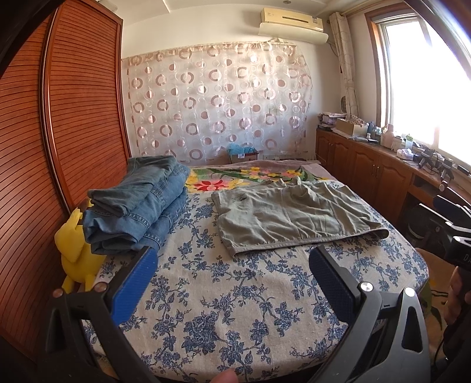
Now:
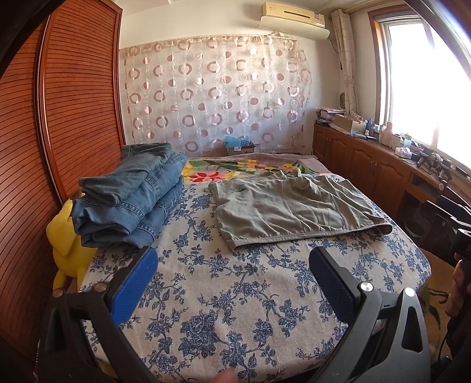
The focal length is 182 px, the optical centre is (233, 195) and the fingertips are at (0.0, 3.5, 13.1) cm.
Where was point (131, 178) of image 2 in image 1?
[137, 190]
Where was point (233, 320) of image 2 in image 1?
[232, 320]
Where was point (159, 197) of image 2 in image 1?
[164, 207]
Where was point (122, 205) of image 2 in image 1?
[130, 216]
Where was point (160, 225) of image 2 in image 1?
[166, 234]
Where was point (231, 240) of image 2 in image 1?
[231, 247]
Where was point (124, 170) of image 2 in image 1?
[130, 183]
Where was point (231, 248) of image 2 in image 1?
[232, 255]
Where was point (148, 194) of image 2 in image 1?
[154, 204]
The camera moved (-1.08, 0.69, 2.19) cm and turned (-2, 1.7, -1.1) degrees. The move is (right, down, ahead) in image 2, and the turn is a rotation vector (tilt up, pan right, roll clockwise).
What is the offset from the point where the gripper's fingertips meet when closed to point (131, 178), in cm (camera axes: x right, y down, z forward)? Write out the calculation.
In image 1: (137, 190)
Lens distortion: too large to triangulate
Depth ≈ 28.2 cm
Right of the camera ≈ -18.1 cm
Down from the camera ≈ -3.1 cm
Offset = (right, down, depth) − fingertips = (-18.1, -3.1, 28.2) − (0.0, 3.5, 13.1) = (-18.1, -6.6, 15.1) cm
Would the fingertips close on that exact spot? no
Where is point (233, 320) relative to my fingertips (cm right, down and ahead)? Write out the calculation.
In image 1: (232, 320)
Lens distortion: too large to triangulate
Depth ≈ 18.8 cm
Right of the camera ≈ -0.1 cm
Down from the camera ≈ 15.6 cm
Offset = (right, down, depth) − fingertips = (-0.1, 15.6, 18.8) − (0.0, 3.5, 13.1) = (-0.1, 12.1, 5.7) cm
Would the fingertips close on that exact spot? no
